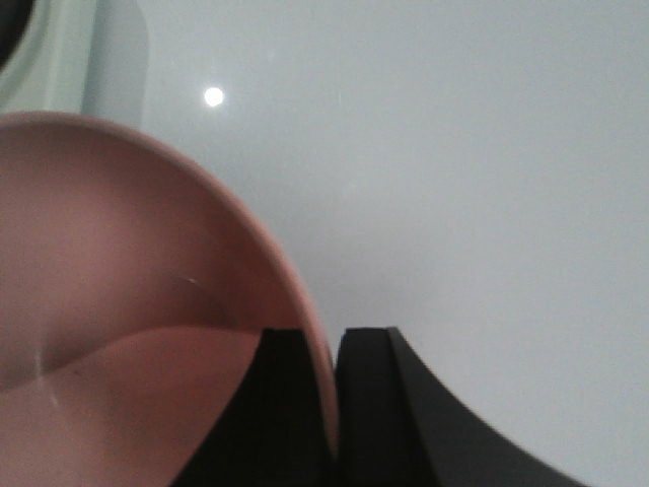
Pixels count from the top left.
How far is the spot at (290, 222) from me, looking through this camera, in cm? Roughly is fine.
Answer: Close to 28cm.
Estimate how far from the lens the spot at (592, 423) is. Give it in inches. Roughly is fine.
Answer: Depth: 10in.
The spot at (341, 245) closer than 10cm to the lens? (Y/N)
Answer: N
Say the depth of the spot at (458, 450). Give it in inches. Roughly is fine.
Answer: Its depth is about 3in.
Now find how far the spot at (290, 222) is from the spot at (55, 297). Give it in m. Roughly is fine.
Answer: The distance is about 0.14m.
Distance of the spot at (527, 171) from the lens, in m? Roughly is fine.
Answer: The depth is 0.28m.
